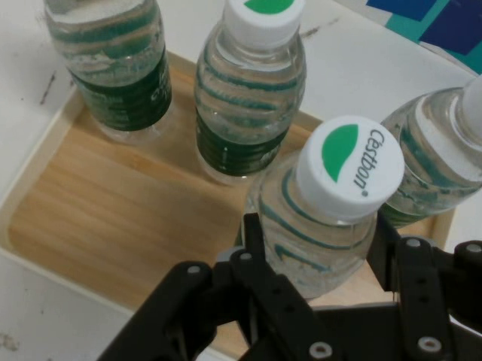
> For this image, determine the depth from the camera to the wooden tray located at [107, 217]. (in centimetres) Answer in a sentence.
The wooden tray located at [107, 217] appears at a camera distance of 33.6 centimetres.
